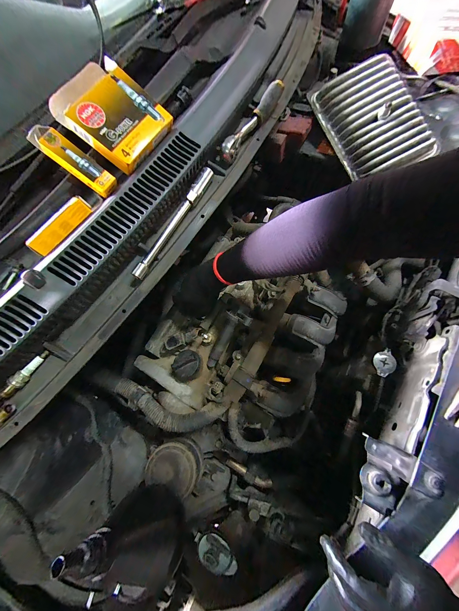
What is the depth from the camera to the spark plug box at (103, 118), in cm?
31.4
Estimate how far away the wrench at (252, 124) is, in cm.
38.4
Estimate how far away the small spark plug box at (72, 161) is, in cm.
29.4
